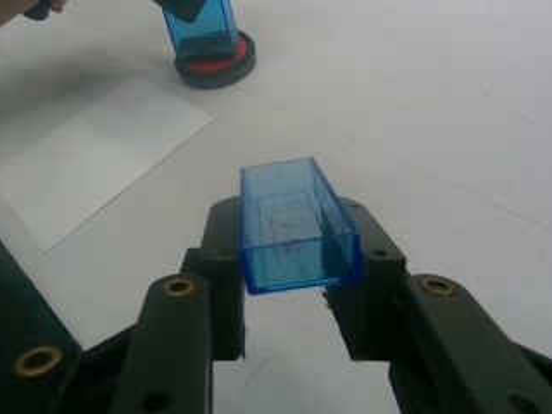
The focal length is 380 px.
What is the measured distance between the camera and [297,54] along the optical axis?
31.2cm

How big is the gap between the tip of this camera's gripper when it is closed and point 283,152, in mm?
144

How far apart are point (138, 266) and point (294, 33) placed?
24.2 centimetres

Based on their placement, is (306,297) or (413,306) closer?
(413,306)

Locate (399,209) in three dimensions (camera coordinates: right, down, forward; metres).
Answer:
(0.068, 0.001, 0.214)

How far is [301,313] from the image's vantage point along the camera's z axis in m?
0.186

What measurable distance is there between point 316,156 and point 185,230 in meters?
0.096

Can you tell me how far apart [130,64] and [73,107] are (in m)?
0.067

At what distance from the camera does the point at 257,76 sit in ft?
0.989

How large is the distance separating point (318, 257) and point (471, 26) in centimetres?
30.7

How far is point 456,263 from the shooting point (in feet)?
0.630

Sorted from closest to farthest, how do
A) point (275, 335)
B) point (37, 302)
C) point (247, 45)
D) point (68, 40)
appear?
point (275, 335) → point (37, 302) → point (247, 45) → point (68, 40)

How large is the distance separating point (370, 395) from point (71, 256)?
7.23 inches

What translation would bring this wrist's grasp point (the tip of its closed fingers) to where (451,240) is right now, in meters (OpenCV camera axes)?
(0.089, 0.009, 0.087)

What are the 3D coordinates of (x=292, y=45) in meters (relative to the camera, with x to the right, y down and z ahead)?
(0.014, -0.138, 0.321)

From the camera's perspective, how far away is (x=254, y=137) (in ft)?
0.859

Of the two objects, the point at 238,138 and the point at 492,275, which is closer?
the point at 492,275

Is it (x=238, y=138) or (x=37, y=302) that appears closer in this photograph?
(x=37, y=302)

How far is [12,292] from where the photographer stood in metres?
0.212

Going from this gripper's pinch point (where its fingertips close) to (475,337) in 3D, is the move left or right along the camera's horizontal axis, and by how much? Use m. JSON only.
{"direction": "right", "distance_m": 0.030}

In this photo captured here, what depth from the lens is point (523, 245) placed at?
0.193 meters

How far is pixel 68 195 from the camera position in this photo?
0.251 m

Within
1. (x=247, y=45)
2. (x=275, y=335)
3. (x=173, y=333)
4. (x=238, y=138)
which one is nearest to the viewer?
(x=173, y=333)

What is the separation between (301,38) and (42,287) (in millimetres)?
275

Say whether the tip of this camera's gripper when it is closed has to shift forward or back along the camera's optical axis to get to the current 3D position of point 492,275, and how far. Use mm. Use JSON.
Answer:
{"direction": "forward", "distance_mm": 74}

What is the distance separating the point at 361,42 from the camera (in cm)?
31.1

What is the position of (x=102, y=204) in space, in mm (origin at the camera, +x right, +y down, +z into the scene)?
(-116, -2, 243)
